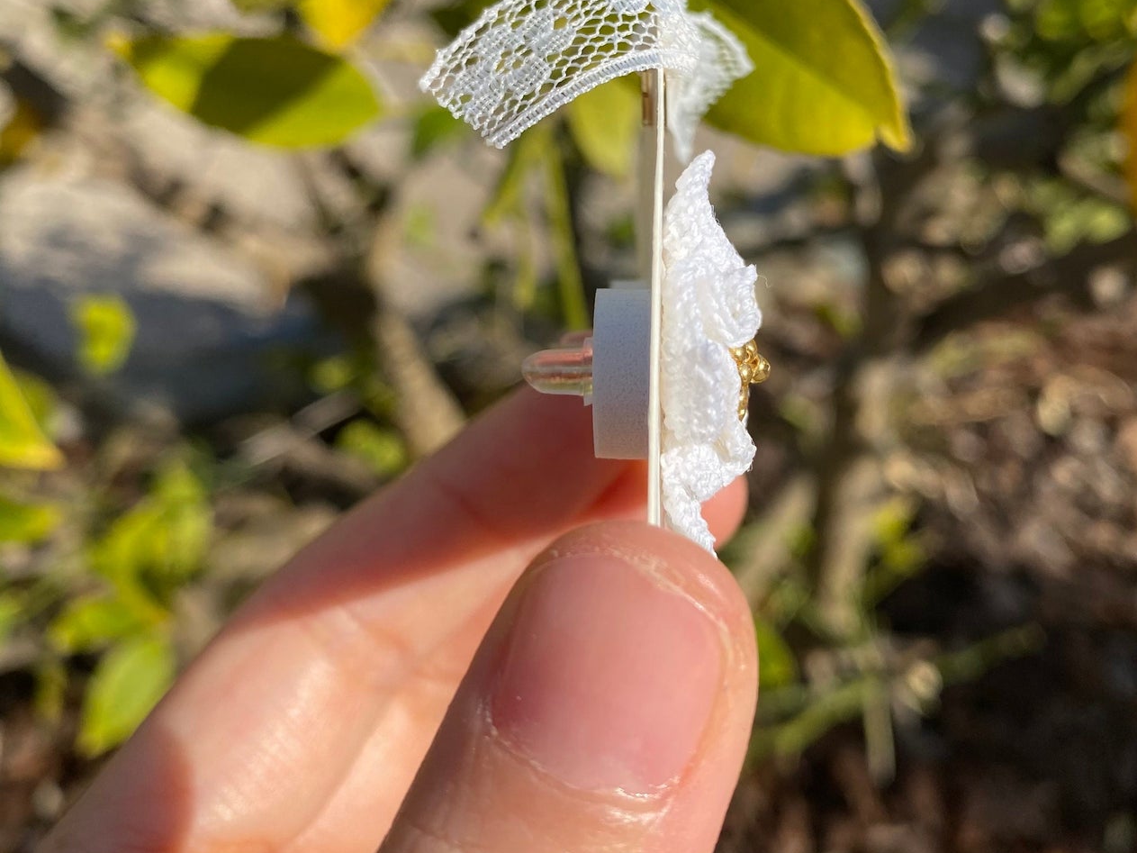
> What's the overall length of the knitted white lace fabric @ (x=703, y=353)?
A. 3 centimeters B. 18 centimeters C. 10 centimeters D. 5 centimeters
A
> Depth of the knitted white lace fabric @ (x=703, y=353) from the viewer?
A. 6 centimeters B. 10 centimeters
B
